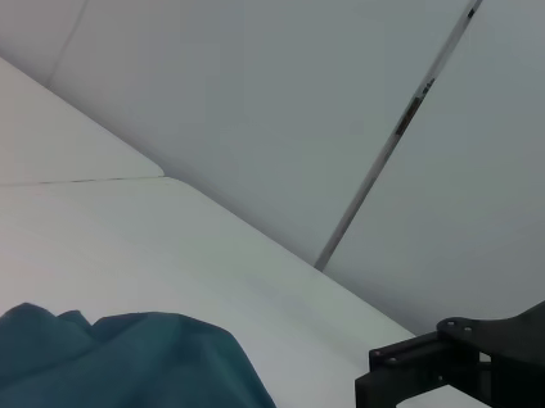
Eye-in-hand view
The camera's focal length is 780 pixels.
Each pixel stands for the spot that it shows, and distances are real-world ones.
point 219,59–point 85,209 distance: 28.3cm
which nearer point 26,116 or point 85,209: Point 85,209
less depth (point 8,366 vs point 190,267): Point 8,366
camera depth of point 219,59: 84.8cm
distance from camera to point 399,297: 80.5cm
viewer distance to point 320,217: 82.5cm
